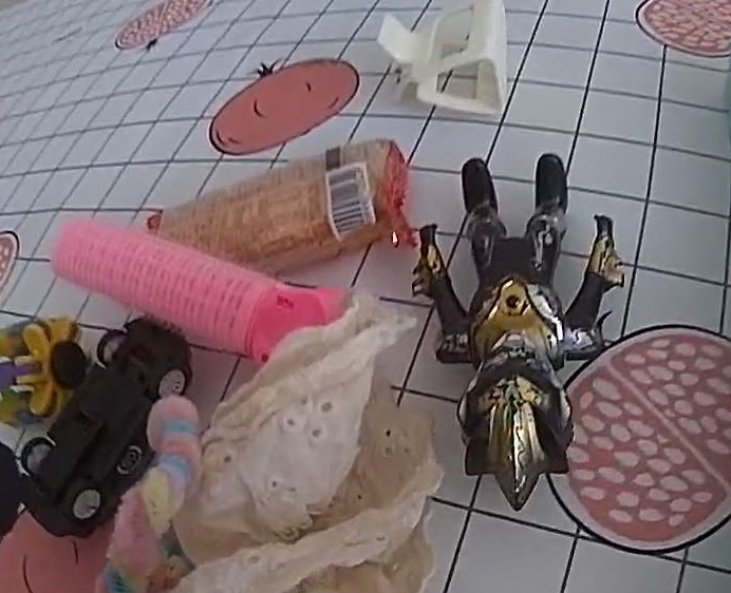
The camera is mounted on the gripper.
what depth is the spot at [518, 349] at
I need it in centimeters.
The depth is 15.2 cm.
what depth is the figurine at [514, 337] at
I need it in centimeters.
The depth is 15.9 cm.
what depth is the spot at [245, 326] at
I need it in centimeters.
The depth is 17.9 cm.
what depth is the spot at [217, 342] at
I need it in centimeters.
The depth is 18.5 cm.
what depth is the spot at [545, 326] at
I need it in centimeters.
The depth is 16.0 cm.
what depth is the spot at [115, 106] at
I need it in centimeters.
The depth is 35.0 cm.
